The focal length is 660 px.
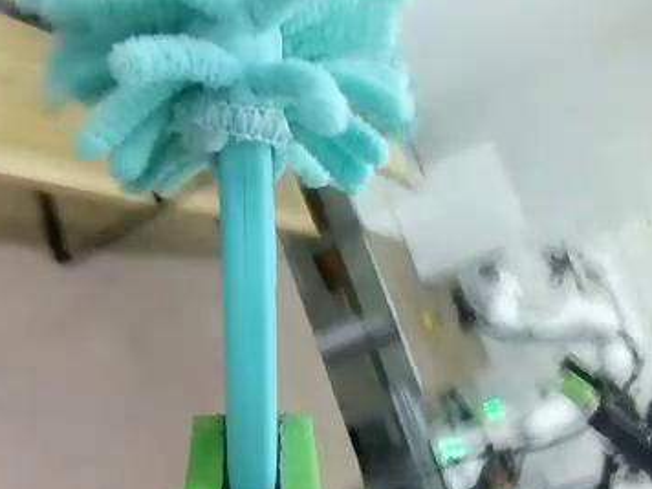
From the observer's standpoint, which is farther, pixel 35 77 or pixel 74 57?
pixel 35 77

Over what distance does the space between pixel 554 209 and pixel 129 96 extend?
3538 mm

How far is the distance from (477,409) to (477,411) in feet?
0.054

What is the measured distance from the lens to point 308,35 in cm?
12.2

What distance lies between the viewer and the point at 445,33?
2933 millimetres

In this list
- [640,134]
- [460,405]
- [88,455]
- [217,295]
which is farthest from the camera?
[640,134]

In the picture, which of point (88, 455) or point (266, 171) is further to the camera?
point (88, 455)

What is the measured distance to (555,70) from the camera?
3419 millimetres

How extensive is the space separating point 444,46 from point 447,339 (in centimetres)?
140.4

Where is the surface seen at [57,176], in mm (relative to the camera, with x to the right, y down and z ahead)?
(-241, -64, 567)

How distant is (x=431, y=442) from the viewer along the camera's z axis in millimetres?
2072

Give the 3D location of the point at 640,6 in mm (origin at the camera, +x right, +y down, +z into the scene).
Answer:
(1643, -1232, 3043)

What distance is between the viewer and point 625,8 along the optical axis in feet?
9.953

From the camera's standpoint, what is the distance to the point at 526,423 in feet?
6.501

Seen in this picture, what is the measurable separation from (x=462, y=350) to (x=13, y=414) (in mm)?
2190

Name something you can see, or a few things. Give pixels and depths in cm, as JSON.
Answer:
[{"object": "duster", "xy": [226, 4], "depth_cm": 10.6}]

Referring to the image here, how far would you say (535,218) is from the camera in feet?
11.322

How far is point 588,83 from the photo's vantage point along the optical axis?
334.1 centimetres
